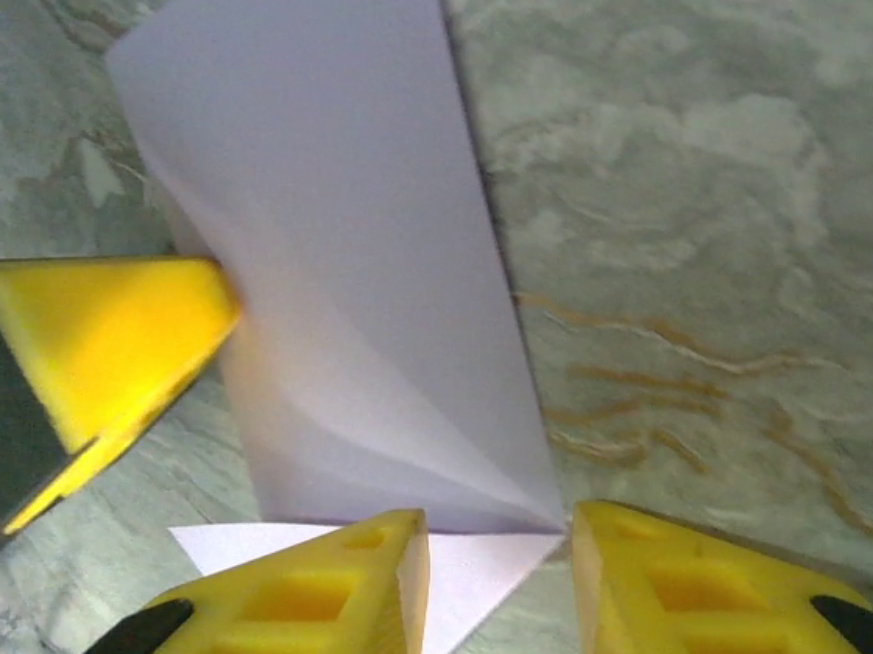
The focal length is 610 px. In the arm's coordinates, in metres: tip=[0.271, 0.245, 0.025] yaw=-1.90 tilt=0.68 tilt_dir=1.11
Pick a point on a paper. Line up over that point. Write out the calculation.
Paper: pixel (477, 569)
Spot straight below the gripper: (538, 501)
Offset right in the image ≈ -0.014 m
Offset up in the image ≈ -0.023 m
Image right, in the arm's axes = (cos(yaw), sin(yaw)) = (cos(-1.90), sin(-1.90)) = (-0.323, -0.946)
Image up, in the arm's axes = (-sin(yaw), cos(yaw)) = (0.946, -0.323)
Move = offset right · image right + offset up · image up = -0.014 · (-0.323, -0.946) + (-0.023) · (0.946, -0.323) = (-0.017, 0.021) m
New position = tip + move = (0.271, 0.245) + (-0.017, 0.021) = (0.254, 0.266) m
Distance to move = √((-0.017)² + 0.021²) = 0.027 m
Lined up to begin with (within 0.02 m)? 0.027 ≥ 0.02, so no
